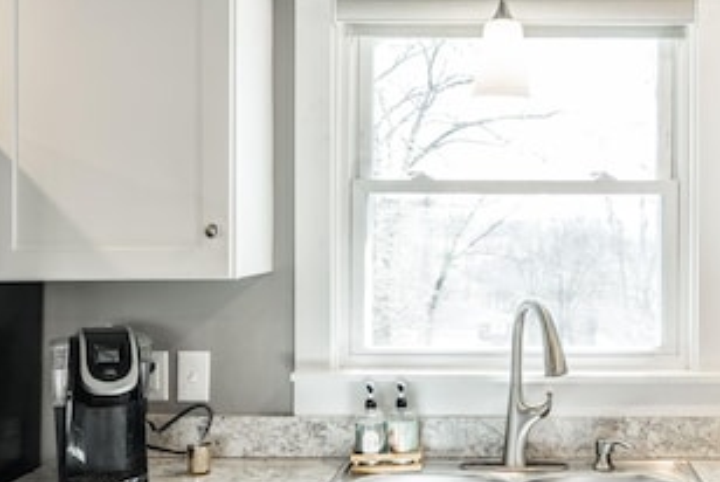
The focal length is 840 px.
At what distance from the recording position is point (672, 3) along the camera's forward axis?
200 cm

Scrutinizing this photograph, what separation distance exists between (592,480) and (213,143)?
1148 millimetres

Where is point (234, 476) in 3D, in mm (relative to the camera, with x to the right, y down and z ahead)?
(-280, 545, 2017)

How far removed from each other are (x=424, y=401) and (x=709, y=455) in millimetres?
724

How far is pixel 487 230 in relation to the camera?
2.17 m

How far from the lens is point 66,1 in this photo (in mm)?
1928

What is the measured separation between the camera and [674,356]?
207 centimetres

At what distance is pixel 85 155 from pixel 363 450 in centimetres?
90

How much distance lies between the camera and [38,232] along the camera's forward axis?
1.94 meters

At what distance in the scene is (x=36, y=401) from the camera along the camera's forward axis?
224cm

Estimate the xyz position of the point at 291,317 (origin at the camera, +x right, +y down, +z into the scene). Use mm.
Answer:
(-166, 194, 2190)

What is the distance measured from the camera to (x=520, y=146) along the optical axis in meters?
2.16

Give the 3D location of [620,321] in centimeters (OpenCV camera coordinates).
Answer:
(68, 21, 210)

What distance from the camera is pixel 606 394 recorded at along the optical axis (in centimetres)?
201

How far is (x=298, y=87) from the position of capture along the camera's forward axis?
85.7 inches

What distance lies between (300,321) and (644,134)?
101 cm

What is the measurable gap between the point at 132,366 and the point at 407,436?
0.64 meters

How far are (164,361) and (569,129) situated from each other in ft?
3.88
